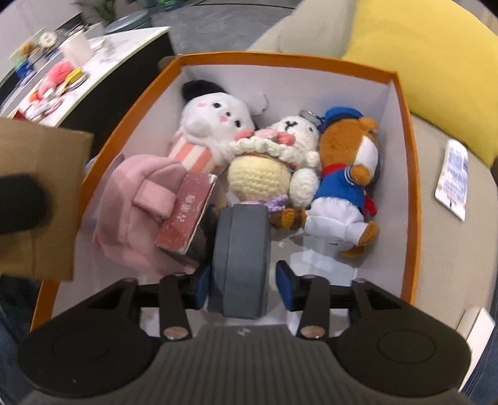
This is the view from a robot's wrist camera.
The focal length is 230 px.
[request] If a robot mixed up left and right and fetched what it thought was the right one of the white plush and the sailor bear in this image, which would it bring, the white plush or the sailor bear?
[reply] the white plush
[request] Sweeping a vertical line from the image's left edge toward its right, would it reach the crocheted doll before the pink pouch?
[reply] no
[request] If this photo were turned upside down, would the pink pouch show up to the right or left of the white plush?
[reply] right
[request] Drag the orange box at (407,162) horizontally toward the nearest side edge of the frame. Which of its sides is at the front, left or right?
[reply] right
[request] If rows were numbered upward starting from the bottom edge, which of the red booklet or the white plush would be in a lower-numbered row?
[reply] the red booklet
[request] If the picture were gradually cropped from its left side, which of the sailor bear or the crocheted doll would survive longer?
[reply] the sailor bear
